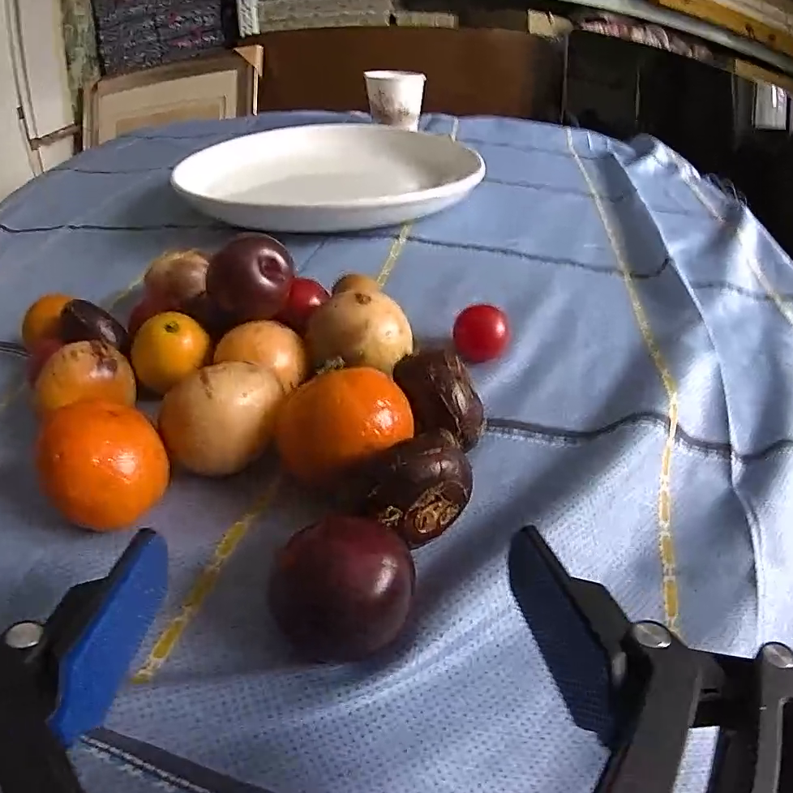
To pass between the dark brown fruit at x=344, y=577 and the tomato at x=483, y=325 without going around either, which side of the tomato at x=483, y=325 should the fingers skim past, right or left?
=> left
Which of the dark wrinkled fruit at x=439, y=387 or the dark brown fruit at x=344, y=577 would a ball rolled straight from the camera at constant speed hit first, if aimed at each in turn?
=> the dark brown fruit
If the dark brown fruit at x=344, y=577 and the tomato at x=483, y=325 swapped places, on which side of the tomato at x=483, y=325 would the dark brown fruit at x=344, y=577 then be in the image, left or right?
=> right
If you moved straight from the lens to each object at the same pace, which trip, to the dark wrinkled fruit at x=439, y=387 or the dark brown fruit at x=344, y=577, would be quicker?
=> the dark brown fruit
